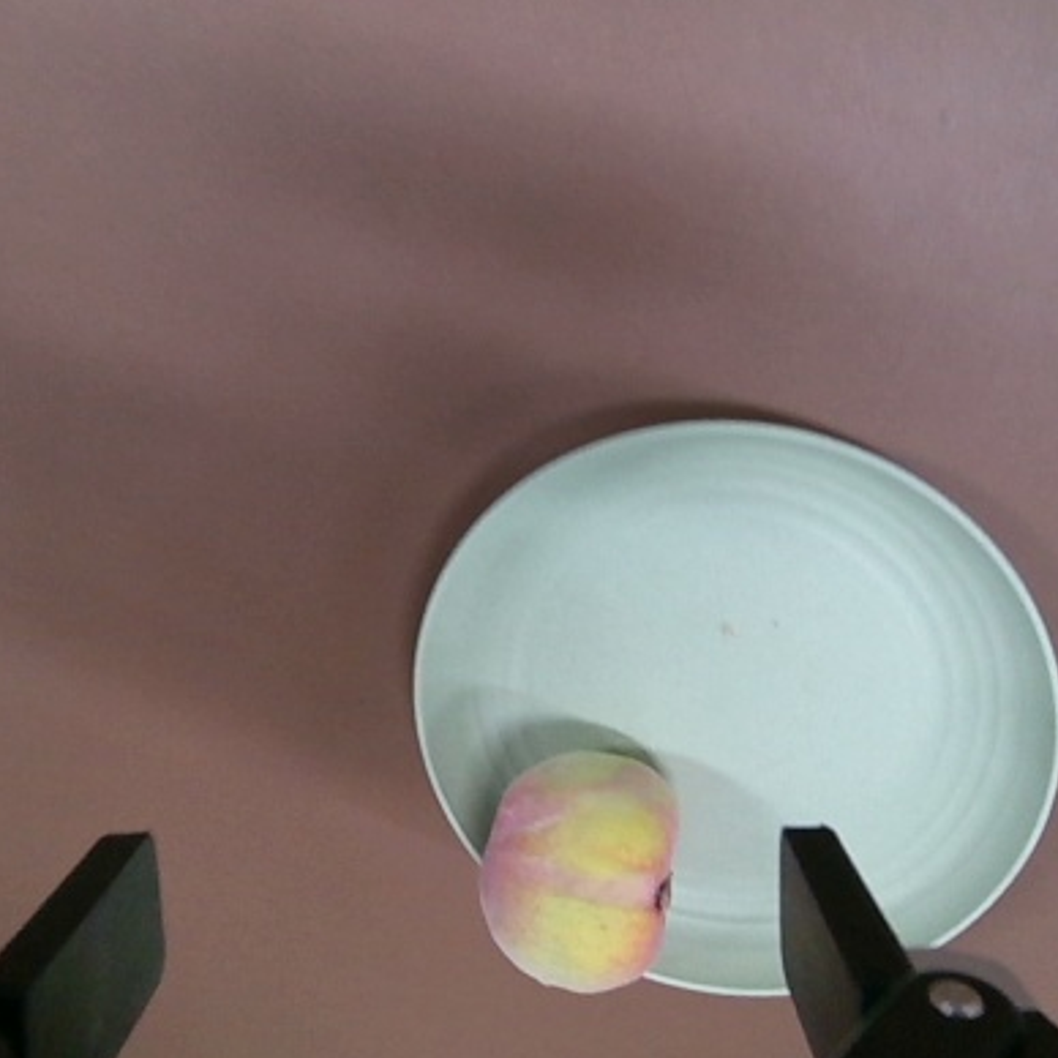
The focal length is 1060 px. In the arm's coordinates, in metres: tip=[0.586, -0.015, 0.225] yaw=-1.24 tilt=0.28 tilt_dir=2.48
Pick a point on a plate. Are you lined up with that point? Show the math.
Plate: pixel (743, 603)
Spot straight below the gripper: (644, 479)
Offset right in the image ≈ 0.034 m
Offset up in the image ≈ -0.046 m
Image right, in the arm's axes = (cos(yaw), sin(yaw)) = (cos(-1.24), sin(-1.24)) = (0.325, -0.946)
Image up, in the arm's axes = (-sin(yaw), cos(yaw)) = (0.946, 0.325)
Move = offset right × image right + offset up × image up = 0.034 × (0.325, -0.946) + (-0.046) × (0.946, 0.325) = (-0.032, -0.047) m
Target = tip + move = (0.586, -0.015) + (-0.032, -0.047) = (0.554, -0.062) m
Distance to move = √((-0.032)² + (-0.047)²) = 0.057 m
Lined up (within 0.02 m)? 0.057 ≥ 0.02, so no
